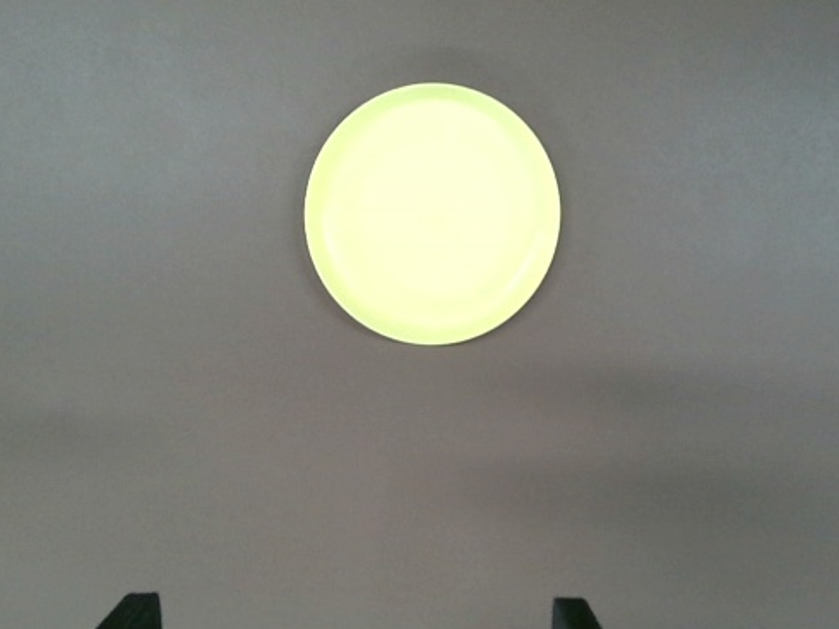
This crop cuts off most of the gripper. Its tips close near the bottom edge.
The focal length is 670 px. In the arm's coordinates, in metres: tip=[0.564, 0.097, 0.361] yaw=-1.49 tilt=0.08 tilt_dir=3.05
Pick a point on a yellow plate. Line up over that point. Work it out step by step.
Yellow plate: pixel (432, 197)
Going straight down, the gripper lands at: (396, 357)
Error right in the picture ≈ 0.028 m
Error up in the picture ≈ 0.120 m
Picture right, in the arm's axes = (cos(yaw), sin(yaw)) = (cos(-1.49), sin(-1.49)) = (0.081, -0.997)
Picture up, in the arm's axes = (-sin(yaw), cos(yaw)) = (0.997, 0.081)
Move = error right · picture right + error up · picture up = 0.028 · (0.081, -0.997) + 0.120 · (0.997, 0.081) = (0.122, -0.018) m
Target = tip + move = (0.564, 0.097) + (0.122, -0.018) = (0.686, 0.079) m
Distance to move = √(0.122² + (-0.018)²) = 0.123 m
Lined up already (within 0.02 m)? 0.123 ≥ 0.02, so no
